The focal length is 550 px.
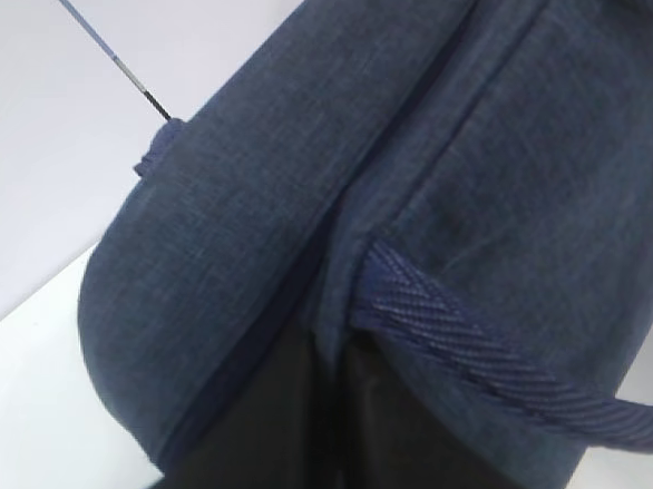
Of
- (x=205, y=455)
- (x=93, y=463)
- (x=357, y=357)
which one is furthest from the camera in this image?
(x=93, y=463)

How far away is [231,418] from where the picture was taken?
83 mm

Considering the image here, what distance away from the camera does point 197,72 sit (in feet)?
1.29

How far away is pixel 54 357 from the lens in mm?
390

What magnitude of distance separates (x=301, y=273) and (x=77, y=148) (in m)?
0.33

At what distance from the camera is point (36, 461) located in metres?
0.35

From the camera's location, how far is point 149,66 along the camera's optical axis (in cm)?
37.2

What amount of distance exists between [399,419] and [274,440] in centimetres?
1.9

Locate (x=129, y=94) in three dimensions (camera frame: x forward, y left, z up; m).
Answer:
(0.382, 0.139, 0.106)

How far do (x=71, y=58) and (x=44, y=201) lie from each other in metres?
0.11

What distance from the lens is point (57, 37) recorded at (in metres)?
0.33

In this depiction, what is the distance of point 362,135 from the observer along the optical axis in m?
0.11

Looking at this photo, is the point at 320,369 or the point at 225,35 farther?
the point at 225,35

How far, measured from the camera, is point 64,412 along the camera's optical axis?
14.29 inches

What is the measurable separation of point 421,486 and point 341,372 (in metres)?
0.03

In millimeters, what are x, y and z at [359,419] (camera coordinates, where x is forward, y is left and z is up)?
(82, -5, -26)

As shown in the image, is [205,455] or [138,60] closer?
[205,455]

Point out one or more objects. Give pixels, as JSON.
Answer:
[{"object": "handle strap", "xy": [484, 362]}]
